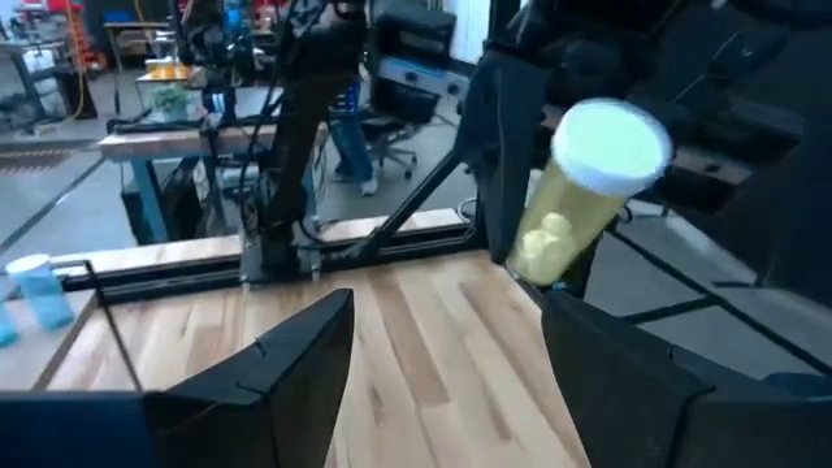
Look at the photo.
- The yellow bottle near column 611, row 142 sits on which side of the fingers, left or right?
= right
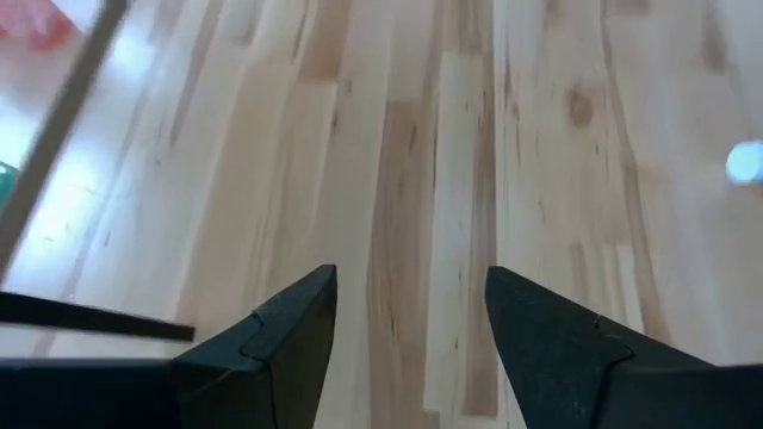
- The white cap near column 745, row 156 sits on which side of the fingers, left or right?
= right
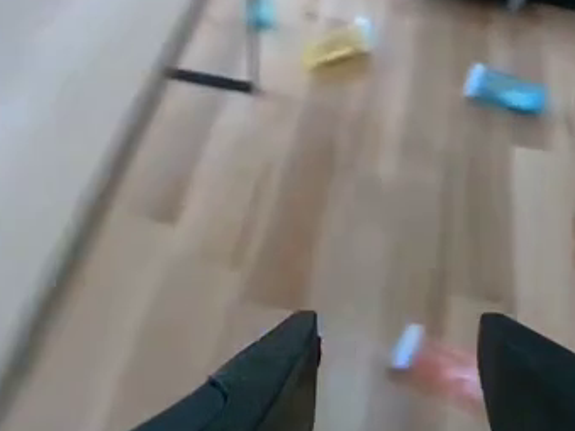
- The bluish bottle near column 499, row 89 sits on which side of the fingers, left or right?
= right
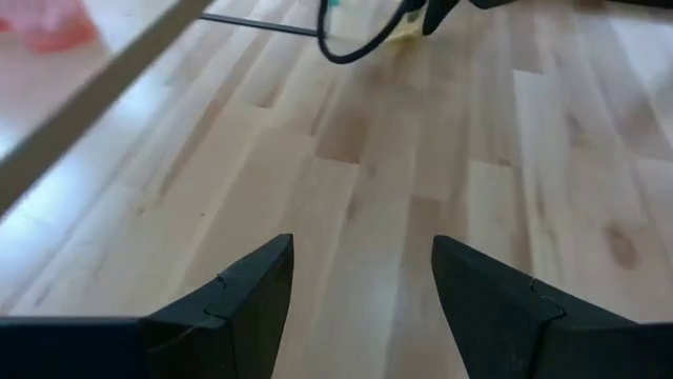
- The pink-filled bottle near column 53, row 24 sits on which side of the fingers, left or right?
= left
